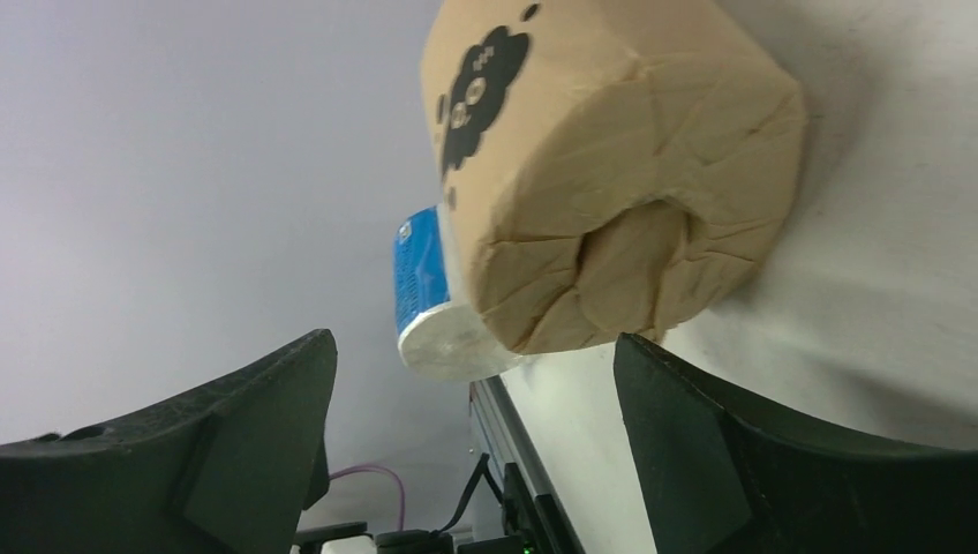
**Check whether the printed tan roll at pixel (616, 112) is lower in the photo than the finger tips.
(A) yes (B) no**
(B) no

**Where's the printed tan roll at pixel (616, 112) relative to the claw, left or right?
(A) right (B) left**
(A) right

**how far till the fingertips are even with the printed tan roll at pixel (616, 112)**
0.5 inches.

